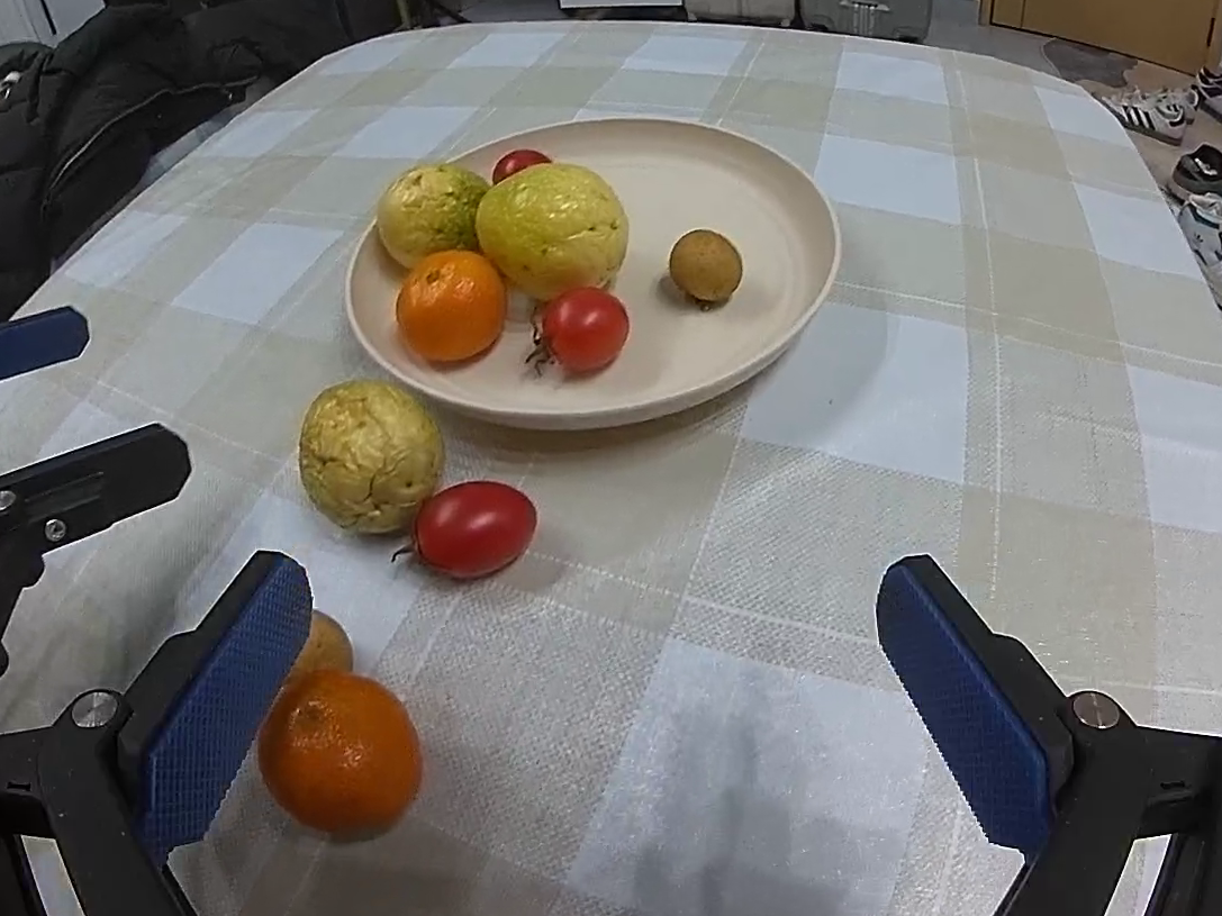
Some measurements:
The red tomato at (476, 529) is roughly 1.4 inches across.
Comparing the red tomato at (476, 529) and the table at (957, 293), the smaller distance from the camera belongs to the red tomato.
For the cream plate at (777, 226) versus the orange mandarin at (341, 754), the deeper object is the cream plate.
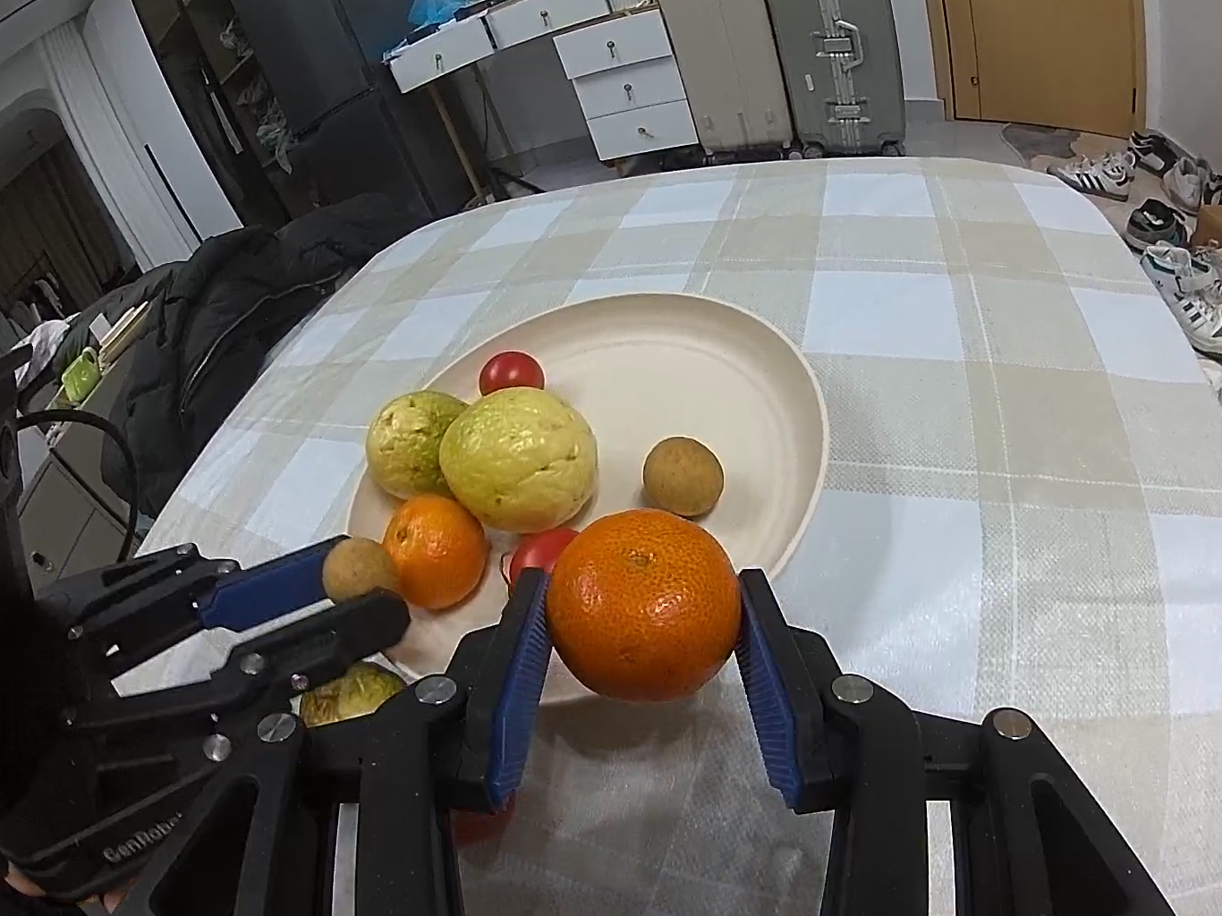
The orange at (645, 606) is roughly 1.6 inches across.
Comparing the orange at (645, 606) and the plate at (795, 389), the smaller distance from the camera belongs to the orange.
